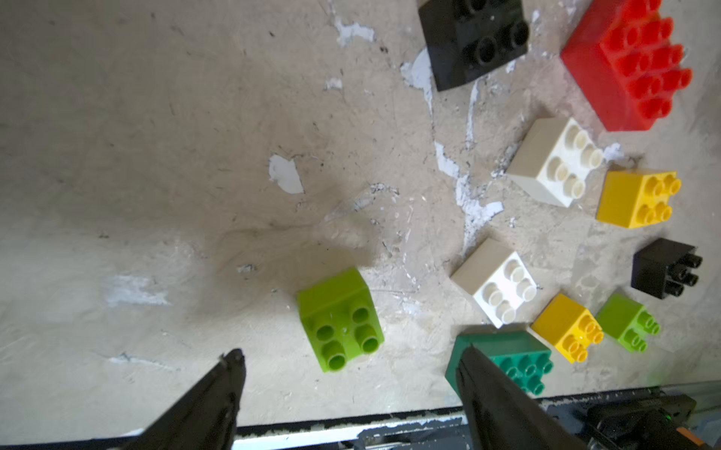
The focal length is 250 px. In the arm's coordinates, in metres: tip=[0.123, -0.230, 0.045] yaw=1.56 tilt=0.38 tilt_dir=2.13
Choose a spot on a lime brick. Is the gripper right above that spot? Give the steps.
Lime brick: pixel (338, 317)
Spot straight below the gripper: (346, 335)
Gap right in the image ≈ -0.002 m
Gap up in the image ≈ 0.007 m
Image right, in the arm's axes = (cos(yaw), sin(yaw)) = (cos(1.56), sin(1.56)) = (0.011, 1.000)
Image up, in the arm's axes = (-sin(yaw), cos(yaw)) = (-1.000, 0.011)
Move = gap right * image right + gap up * image up = -0.002 * (0.011, 1.000) + 0.007 * (-1.000, 0.011) = (-0.007, -0.002) m
Target = tip + move = (0.123, -0.230) + (-0.007, -0.002) = (0.116, -0.232) m
Distance to move = sqrt((-0.007)^2 + (-0.002)^2) = 0.007 m
Lined up (within 0.02 m)? 0.007 < 0.02, so yes
